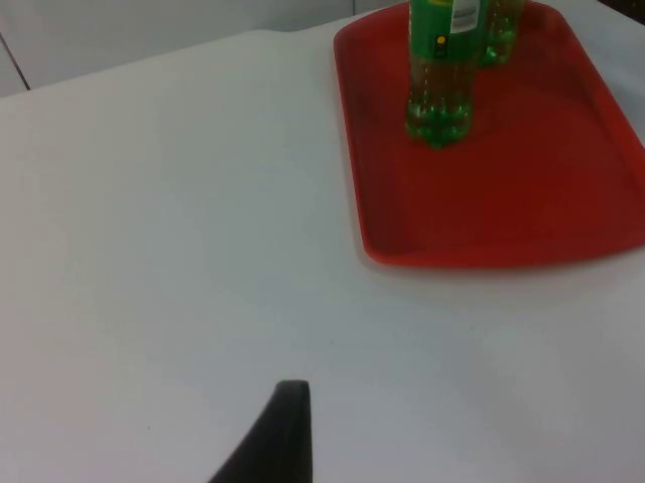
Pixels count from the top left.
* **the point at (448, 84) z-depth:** 0.531 m
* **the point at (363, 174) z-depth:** 0.557 m
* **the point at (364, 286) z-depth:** 0.486 m
